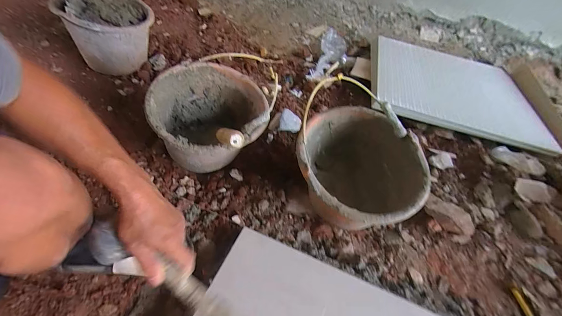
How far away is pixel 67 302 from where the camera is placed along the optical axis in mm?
489

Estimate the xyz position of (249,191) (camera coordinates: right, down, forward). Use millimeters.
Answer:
(-82, 86, 693)

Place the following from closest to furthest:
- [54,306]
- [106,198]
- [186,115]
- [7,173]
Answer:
[7,173] < [54,306] < [106,198] < [186,115]

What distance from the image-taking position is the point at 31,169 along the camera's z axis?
219 mm

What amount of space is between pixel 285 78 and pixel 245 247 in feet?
2.592

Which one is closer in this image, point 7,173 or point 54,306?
point 7,173

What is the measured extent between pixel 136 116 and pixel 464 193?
100.9 cm

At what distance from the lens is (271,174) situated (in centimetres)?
76.7

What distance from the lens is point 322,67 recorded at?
1.138 m

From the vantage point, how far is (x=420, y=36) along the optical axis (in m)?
1.431

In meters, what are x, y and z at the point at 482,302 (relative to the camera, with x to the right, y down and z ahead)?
(0.429, 0.308, 0.570)

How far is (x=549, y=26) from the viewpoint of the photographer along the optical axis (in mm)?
1264

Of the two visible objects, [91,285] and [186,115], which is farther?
[186,115]

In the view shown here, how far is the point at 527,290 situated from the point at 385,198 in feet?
1.148

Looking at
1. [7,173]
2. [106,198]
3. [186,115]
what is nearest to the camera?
[7,173]

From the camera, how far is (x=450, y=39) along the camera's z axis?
141.5 centimetres

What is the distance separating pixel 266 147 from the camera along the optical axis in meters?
0.834

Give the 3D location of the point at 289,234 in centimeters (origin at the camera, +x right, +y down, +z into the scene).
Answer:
(1.9, 17.9, 62.0)

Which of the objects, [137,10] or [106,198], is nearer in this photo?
[106,198]

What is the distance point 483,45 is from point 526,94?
42.5 cm

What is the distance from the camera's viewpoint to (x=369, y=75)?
3.521 feet

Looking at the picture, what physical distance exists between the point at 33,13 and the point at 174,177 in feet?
3.677

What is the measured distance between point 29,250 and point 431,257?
2.354 feet
